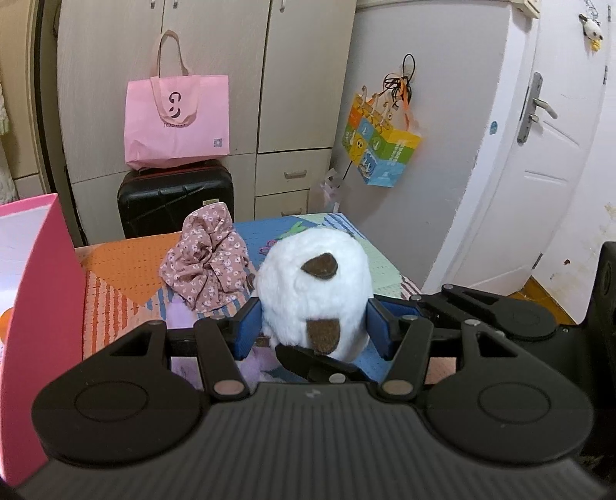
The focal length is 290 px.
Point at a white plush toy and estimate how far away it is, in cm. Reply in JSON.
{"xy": [313, 292], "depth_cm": 14.3}
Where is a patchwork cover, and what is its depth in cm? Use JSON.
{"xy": [127, 269], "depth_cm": 27.7}
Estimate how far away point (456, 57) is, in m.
0.579
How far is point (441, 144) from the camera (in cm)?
69.9
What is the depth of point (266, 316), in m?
0.152
